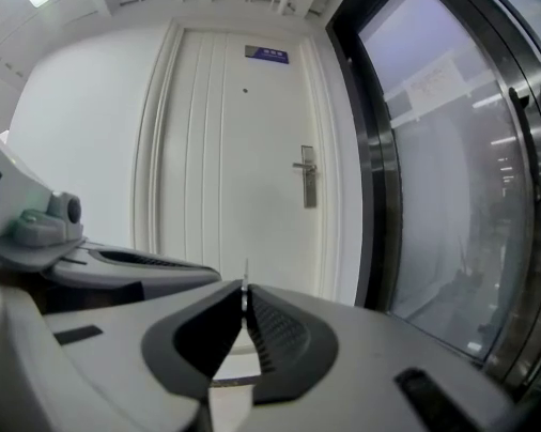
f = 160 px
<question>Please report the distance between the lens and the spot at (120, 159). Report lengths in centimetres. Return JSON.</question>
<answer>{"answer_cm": 51.8}</answer>
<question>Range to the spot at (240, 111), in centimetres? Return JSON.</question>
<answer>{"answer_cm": 71.5}</answer>
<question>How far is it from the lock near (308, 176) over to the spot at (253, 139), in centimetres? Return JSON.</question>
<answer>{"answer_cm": 34.2}</answer>
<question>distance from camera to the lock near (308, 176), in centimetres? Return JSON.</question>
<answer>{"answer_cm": 83.2}</answer>
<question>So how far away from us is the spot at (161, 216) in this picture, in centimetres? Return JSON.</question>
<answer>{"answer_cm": 63.3}</answer>
